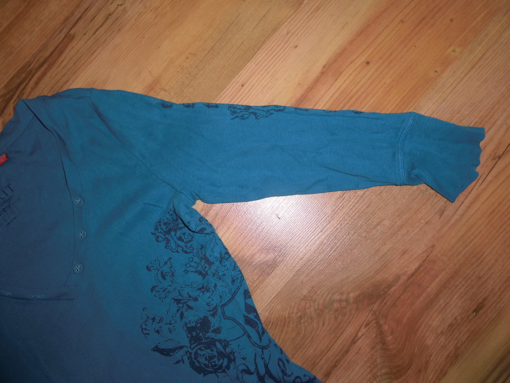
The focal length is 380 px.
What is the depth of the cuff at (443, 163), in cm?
50.2
